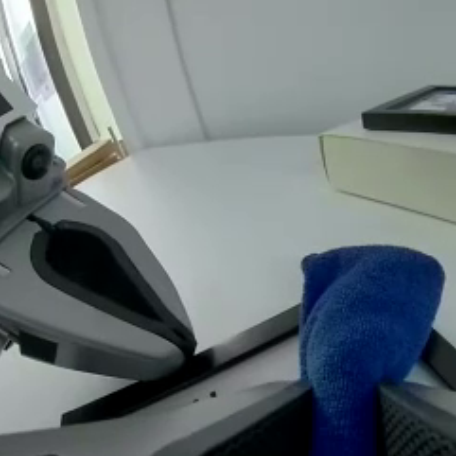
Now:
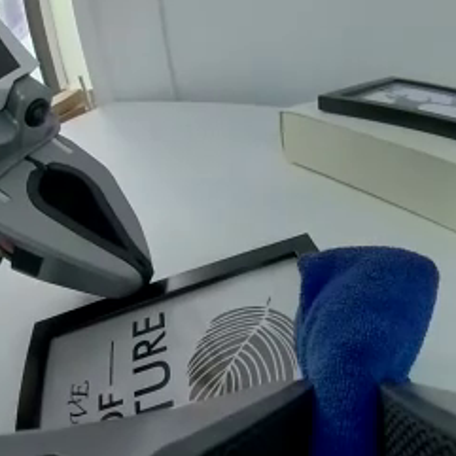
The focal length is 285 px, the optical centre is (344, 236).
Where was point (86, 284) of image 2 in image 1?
[115, 369]
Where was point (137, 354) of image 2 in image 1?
hidden
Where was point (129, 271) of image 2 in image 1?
[166, 348]
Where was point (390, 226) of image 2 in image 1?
out of view
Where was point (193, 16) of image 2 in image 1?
[213, 54]
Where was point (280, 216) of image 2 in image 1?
hidden
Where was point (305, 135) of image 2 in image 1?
[351, 158]
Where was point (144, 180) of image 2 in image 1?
[179, 226]
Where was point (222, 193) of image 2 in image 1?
[265, 234]
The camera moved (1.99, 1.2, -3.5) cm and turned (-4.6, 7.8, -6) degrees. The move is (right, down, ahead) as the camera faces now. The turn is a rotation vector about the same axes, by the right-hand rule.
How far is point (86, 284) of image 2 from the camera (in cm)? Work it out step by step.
Same point in image 1: (115, 369)
Lens distortion: too large to triangulate
Depth ≈ 12.5 cm
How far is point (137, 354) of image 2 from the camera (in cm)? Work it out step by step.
Same point in image 1: hidden, so can't triangulate
Depth ≈ 13.1 cm
